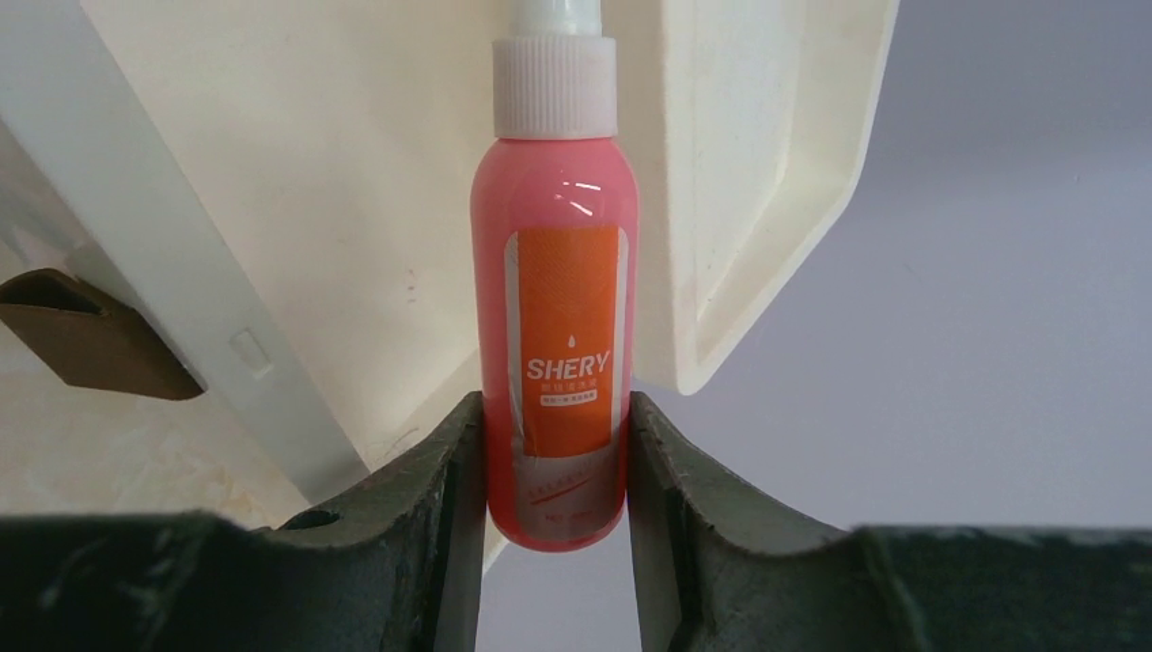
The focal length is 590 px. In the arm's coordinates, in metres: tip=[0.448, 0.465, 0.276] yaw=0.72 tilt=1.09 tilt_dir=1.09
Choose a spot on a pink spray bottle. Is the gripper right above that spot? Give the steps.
Pink spray bottle: at (554, 313)
Spot straight below the gripper: (322, 323)
Gap right in the image: about -0.023 m (as if seen from straight overhead; perspective puts the point's pixel right of the landing spot)
Gap up in the image: about 0.043 m
Image right, in the arm's axes = (cos(yaw), sin(yaw)) = (cos(0.72), sin(0.72)) = (0.752, 0.659)
Image up, in the arm's axes = (-sin(yaw), cos(yaw)) = (-0.659, 0.752)
Move = gap right * image right + gap up * image up = -0.023 * (0.752, 0.659) + 0.043 * (-0.659, 0.752) = (-0.046, 0.017) m
Goal = tip + move = (0.448, 0.465) + (-0.046, 0.017) = (0.402, 0.482) m
Length of the move = sqrt((-0.046)^2 + 0.017^2) = 0.049 m
Lined up (within 0.02 m)? 0.049 >= 0.02, so no
